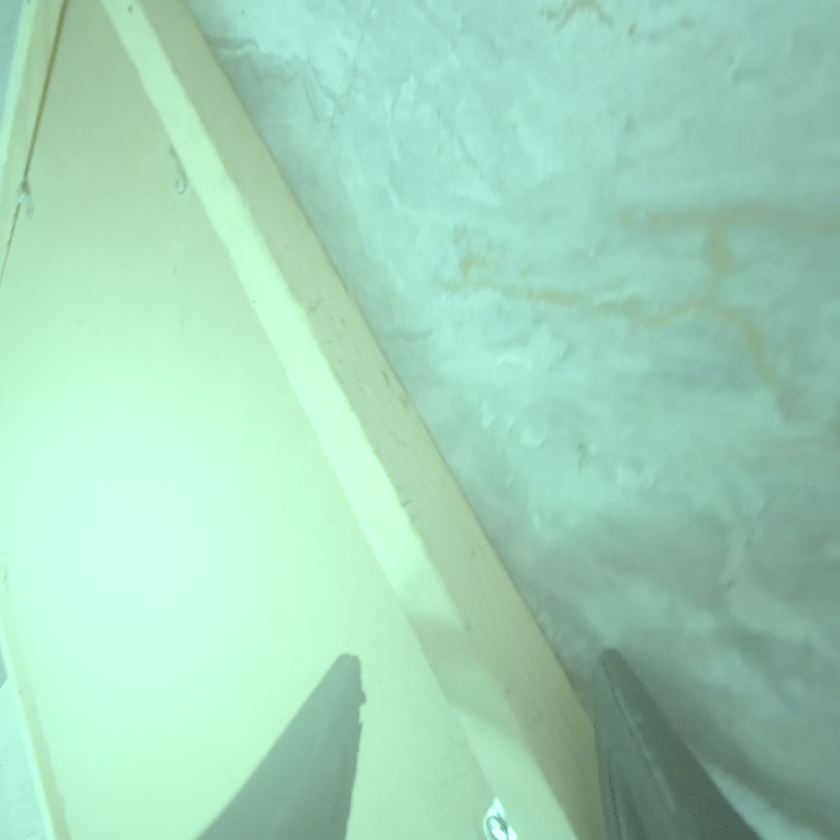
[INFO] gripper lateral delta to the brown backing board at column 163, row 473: 121 mm left
